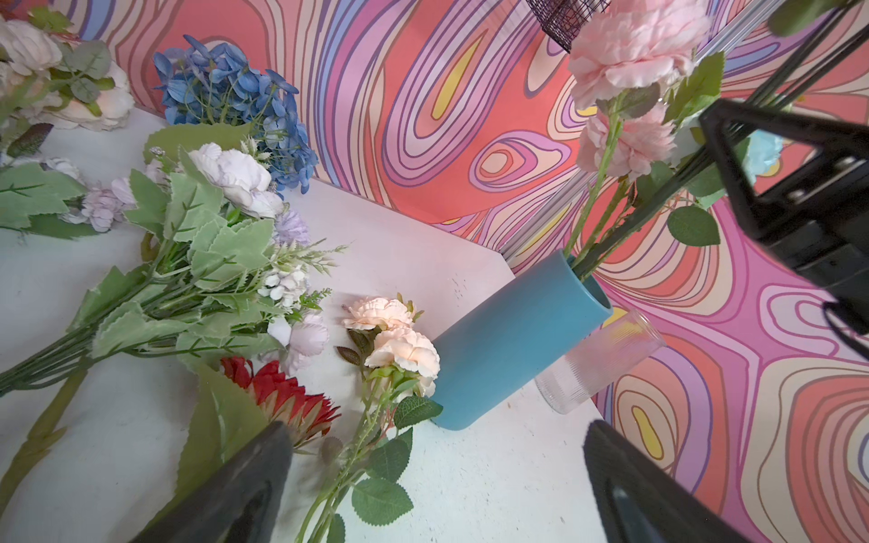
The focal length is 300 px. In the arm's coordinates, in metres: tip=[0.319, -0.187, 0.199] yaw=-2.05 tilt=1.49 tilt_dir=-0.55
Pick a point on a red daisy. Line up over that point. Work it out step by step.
Red daisy: at (281, 395)
Spot straight below the gripper: below the image
Error right in the image: about -0.027 m
Error up in the image: about 0.071 m
Image right, in the arm's axes = (cos(yaw), sin(yaw)) = (cos(-2.05), sin(-2.05)) = (-0.461, -0.887)
Image up, in the arm's axes = (-sin(yaw), cos(yaw)) = (0.887, -0.461)
Move = error right * image right + error up * image up = -0.027 * (-0.461, -0.887) + 0.071 * (0.887, -0.461) = (0.075, -0.009) m
Target = tip + move = (0.319, -0.187) + (0.075, -0.009) = (0.394, -0.196) m
Length of the move = sqrt(0.075^2 + (-0.009)^2) = 0.076 m
Lined up already (within 0.02 m)? 0.076 >= 0.02, so no
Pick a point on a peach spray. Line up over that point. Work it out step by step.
Peach spray: at (400, 338)
Spot straight below the gripper: below the image
Error right in the image: about 0.052 m
Error up in the image: about 0.160 m
Image right, in the arm's axes = (cos(yaw), sin(yaw)) = (cos(-2.05), sin(-2.05)) = (-0.461, -0.887)
Image up, in the arm's axes = (-sin(yaw), cos(yaw)) = (0.887, -0.461)
Move = error right * image right + error up * image up = 0.052 * (-0.461, -0.887) + 0.160 * (0.887, -0.461) = (0.118, -0.120) m
Target = tip + move = (0.319, -0.187) + (0.118, -0.120) = (0.437, -0.307) m
Length of the move = sqrt(0.118^2 + (-0.120)^2) = 0.168 m
Lined up already (within 0.02 m)? 0.168 >= 0.02, so no
